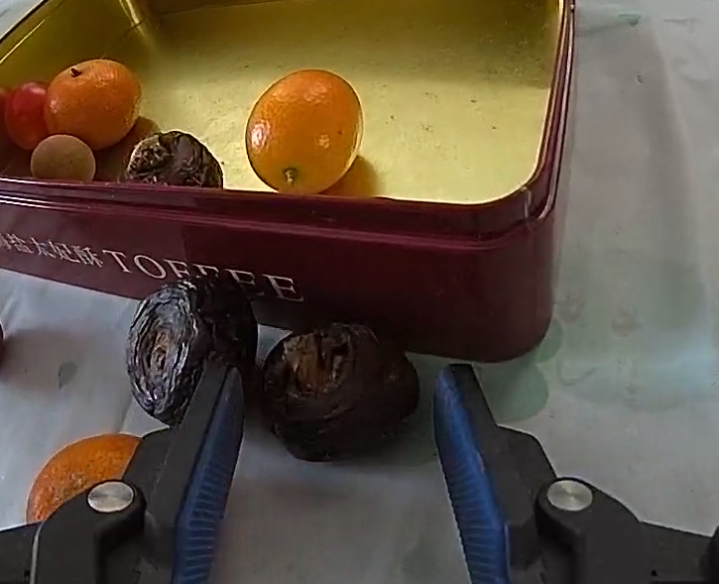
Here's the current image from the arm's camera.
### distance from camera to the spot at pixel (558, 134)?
115 millimeters

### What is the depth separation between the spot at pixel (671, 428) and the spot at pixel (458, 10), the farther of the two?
116 millimeters

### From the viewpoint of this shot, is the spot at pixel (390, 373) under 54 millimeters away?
No

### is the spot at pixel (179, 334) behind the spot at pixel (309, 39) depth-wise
No

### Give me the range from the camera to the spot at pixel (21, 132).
235 millimeters

